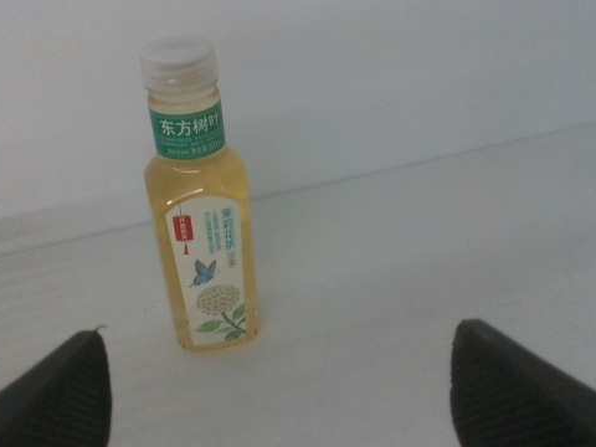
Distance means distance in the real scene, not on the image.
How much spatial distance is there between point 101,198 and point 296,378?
0.848ft

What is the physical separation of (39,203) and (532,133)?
523 millimetres

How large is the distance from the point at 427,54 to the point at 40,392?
0.520 meters

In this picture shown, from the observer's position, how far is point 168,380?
0.379 metres

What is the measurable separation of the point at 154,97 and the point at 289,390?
0.668 ft

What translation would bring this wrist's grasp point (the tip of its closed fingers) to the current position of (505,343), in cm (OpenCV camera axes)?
(4.0, -0.7, -1.4)

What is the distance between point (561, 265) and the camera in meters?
0.465

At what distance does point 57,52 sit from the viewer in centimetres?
42.9

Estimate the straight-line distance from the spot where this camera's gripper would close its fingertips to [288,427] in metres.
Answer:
0.247

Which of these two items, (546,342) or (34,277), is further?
(34,277)

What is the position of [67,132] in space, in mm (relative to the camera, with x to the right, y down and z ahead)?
(-194, -77, 466)

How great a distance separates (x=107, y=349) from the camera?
0.403 m

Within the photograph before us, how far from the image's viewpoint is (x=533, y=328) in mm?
408

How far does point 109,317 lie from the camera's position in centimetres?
43.0

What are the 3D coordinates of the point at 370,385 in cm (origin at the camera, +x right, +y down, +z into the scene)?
(4.7, 10.6, 37.0)

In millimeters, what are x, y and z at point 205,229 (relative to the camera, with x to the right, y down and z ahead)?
(-55, 3, 334)

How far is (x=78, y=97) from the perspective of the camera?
1.487 feet

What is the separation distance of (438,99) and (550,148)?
14.7cm

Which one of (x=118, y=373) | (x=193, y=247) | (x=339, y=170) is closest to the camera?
(x=193, y=247)

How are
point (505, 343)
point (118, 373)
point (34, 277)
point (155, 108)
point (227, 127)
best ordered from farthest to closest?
point (227, 127) > point (34, 277) > point (118, 373) > point (155, 108) > point (505, 343)

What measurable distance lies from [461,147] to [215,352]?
37.0 centimetres

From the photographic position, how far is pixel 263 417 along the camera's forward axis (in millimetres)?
352

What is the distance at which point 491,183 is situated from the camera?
0.575m

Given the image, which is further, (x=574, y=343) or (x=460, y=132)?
(x=460, y=132)

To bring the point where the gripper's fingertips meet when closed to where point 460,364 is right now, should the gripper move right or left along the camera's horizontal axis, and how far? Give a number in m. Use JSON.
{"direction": "right", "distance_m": 0.035}

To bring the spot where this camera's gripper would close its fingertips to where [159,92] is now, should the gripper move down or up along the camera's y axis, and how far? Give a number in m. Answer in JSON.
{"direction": "up", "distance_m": 0.099}

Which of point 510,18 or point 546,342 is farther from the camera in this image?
point 510,18
